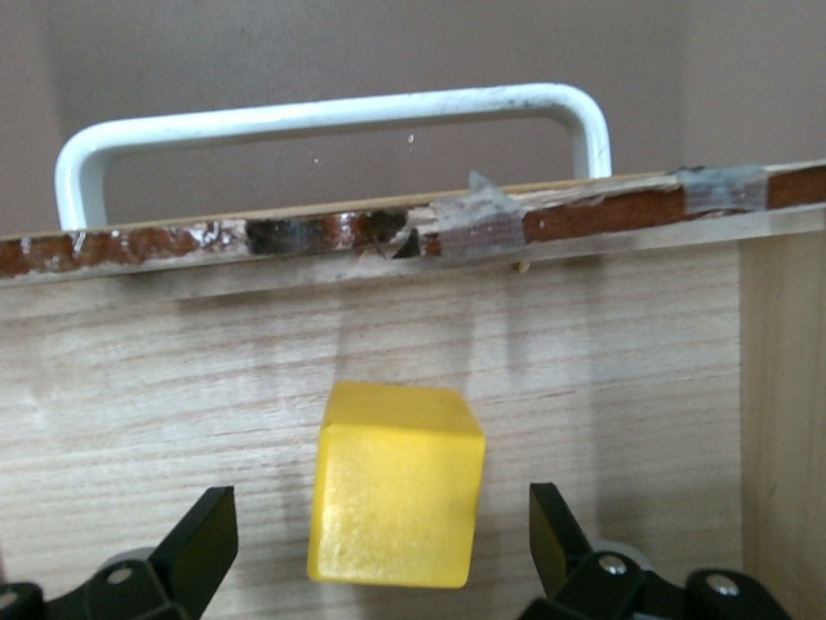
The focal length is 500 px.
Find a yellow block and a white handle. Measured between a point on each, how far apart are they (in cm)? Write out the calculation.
Yellow block: at (400, 448), depth ~ 14.2 cm
White handle: at (96, 145), depth ~ 14.2 cm
Offset in the image plane ~ 12.3 cm
Depth offset = 14.2 - 14.2 = 0.0 cm
Distance = sqrt(offset in the image plane**2 + depth offset**2) = sqrt(12.3**2 + 0.0**2) = 12.3 cm
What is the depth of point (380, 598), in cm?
20.3
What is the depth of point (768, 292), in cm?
18.1
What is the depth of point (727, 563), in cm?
21.4
